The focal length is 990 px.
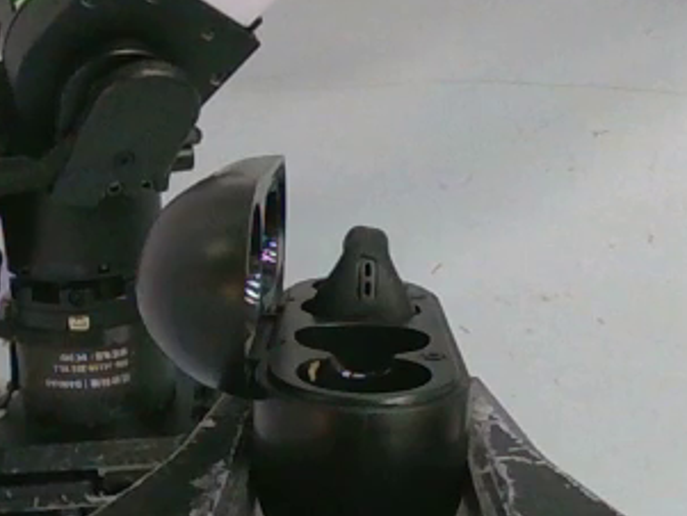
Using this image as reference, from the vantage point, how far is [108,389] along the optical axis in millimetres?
355

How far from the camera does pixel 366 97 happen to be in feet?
1.821

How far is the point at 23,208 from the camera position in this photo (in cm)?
33.2

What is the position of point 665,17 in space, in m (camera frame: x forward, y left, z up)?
(0.527, -0.174, 0.130)

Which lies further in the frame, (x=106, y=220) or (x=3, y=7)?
(x=106, y=220)

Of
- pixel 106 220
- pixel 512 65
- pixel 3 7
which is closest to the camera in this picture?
pixel 3 7

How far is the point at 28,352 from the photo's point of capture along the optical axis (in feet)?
1.163

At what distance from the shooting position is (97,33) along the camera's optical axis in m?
0.281

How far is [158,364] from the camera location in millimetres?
368

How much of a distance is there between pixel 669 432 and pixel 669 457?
1.1cm

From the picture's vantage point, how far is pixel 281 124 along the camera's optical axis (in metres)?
0.563

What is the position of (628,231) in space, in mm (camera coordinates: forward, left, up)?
(462, -136, 12)

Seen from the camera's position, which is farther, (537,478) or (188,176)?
(188,176)

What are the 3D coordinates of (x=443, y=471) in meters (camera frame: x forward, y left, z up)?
(0.104, -0.011, -0.023)

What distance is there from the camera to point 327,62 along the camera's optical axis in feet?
1.898

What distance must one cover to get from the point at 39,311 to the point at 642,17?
35.7cm

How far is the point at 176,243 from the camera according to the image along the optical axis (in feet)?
0.354

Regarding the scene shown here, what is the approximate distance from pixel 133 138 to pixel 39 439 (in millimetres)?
125

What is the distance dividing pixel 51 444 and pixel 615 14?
0.371 meters

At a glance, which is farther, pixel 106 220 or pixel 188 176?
pixel 188 176

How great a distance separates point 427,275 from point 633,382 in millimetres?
113

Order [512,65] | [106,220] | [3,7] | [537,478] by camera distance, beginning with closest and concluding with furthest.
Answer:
1. [537,478]
2. [3,7]
3. [106,220]
4. [512,65]
